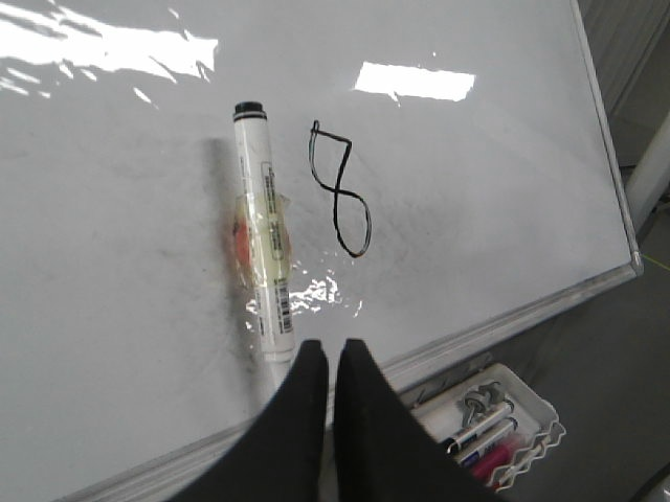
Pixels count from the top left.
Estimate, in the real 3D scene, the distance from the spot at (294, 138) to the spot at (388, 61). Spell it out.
ten centimetres

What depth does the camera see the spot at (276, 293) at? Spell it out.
twenty-three centimetres

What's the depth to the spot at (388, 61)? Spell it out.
thirty-three centimetres

